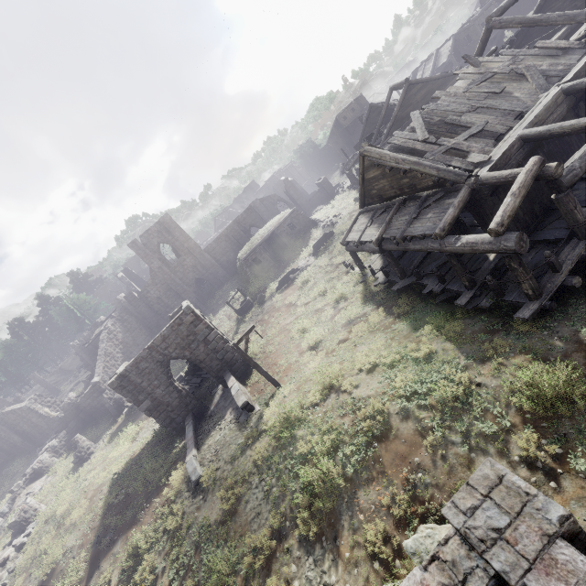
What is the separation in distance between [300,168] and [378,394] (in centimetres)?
6787

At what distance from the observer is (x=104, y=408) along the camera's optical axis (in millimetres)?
28438

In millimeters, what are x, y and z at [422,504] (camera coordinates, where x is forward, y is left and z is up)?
(7137, -3156, -5163)

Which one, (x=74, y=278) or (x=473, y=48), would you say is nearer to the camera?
(x=473, y=48)

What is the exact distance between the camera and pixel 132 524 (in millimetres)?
12734

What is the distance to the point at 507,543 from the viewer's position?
423 centimetres

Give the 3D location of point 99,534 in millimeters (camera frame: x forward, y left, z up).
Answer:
(13359, 8830, -11001)

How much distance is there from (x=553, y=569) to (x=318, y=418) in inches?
292

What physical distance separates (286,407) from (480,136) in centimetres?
1351

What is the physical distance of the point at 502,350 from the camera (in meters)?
8.63

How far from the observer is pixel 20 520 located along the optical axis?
18453 millimetres

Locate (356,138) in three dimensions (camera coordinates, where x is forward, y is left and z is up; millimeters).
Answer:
(71125, -15447, 37452)

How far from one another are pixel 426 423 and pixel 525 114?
12.1m

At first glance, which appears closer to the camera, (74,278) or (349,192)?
(349,192)

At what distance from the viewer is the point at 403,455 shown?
26.7 feet

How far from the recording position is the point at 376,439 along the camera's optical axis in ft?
29.1

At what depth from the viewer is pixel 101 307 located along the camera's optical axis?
42.7 meters

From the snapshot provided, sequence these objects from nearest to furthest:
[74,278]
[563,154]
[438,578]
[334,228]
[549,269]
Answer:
[438,578] → [549,269] → [563,154] → [334,228] → [74,278]

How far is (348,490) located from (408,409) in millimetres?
2919

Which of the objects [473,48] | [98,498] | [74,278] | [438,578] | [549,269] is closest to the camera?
[438,578]

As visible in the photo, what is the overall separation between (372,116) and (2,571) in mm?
50886

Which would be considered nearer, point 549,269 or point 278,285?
point 549,269

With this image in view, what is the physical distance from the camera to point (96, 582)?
11.7 m
